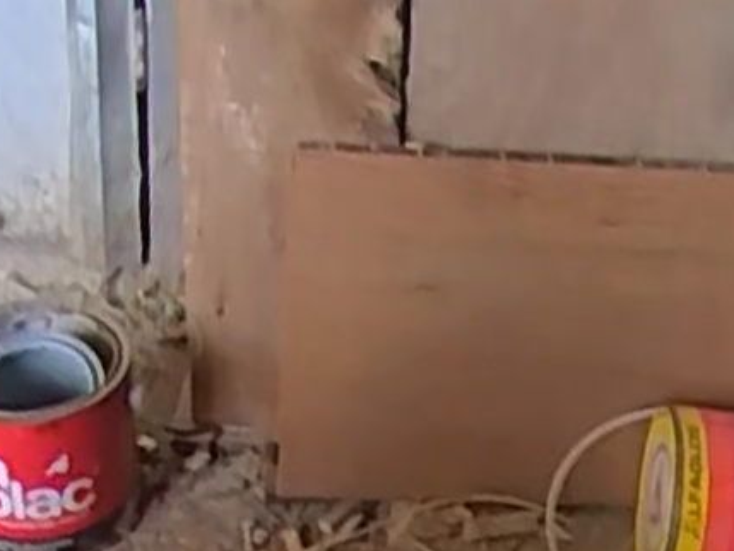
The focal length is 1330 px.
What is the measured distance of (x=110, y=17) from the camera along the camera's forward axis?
4.139ft

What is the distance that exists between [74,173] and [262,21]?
0.396m

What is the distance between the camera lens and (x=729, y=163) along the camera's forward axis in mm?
1117

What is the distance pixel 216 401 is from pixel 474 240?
0.278 m

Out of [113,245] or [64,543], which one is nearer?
[64,543]

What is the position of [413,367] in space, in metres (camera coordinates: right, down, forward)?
(0.039, 0.077, 1.110)

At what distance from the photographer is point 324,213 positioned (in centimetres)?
110.8

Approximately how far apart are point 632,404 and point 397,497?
213 millimetres

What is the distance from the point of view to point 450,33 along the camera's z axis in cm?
108.6

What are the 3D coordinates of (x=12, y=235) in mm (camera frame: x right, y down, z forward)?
(-372, -42, 1428)

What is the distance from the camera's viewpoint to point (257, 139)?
1.093 m

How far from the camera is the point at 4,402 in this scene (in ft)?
3.335

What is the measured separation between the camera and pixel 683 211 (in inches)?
42.47

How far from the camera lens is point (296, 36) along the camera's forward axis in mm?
1059

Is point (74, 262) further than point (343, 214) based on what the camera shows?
Yes

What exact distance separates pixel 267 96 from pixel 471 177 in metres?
0.177

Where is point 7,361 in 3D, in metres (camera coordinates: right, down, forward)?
(-0.277, 0.067, 1.049)

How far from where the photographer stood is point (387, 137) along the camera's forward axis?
1.091 m

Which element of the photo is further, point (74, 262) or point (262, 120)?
point (74, 262)

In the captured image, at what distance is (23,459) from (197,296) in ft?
0.683

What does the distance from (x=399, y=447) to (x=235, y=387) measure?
0.160 meters
